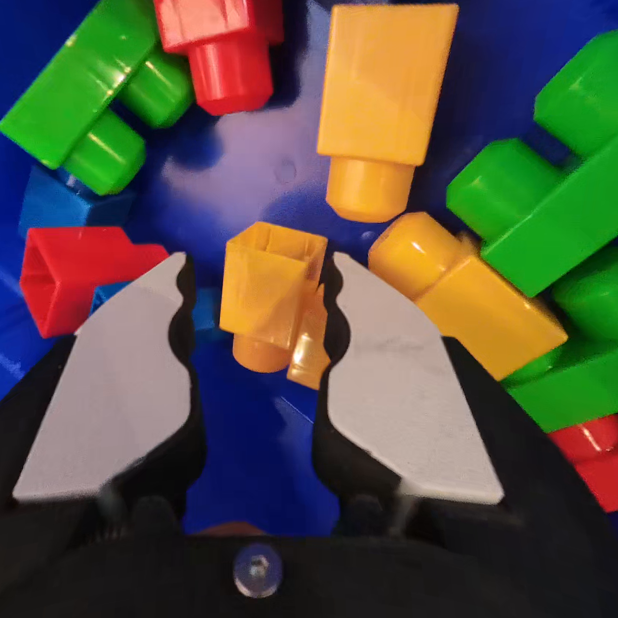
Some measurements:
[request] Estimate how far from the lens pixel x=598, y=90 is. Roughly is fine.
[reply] about 10 cm
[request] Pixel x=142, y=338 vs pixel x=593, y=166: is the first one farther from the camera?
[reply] no
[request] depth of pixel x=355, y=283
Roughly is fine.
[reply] about 11 cm
